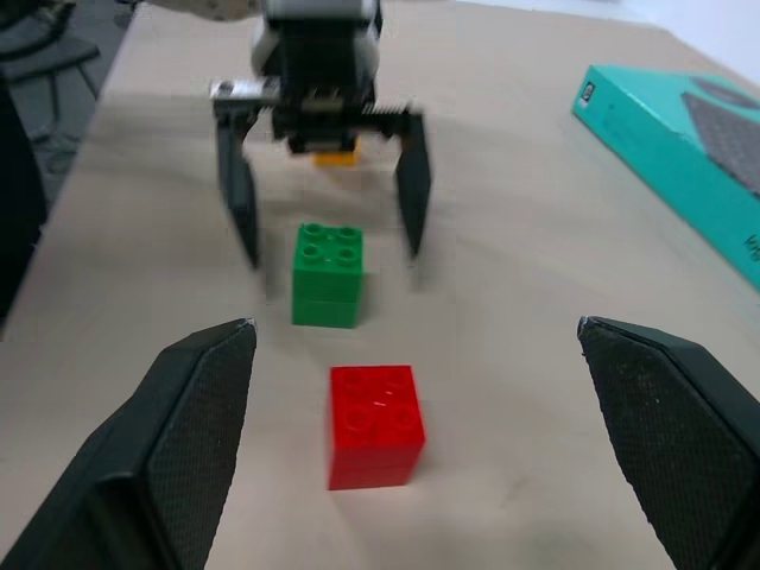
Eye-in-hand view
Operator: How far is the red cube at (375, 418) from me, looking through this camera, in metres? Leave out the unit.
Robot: 0.160
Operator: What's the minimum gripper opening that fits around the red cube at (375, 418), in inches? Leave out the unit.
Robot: 1.3
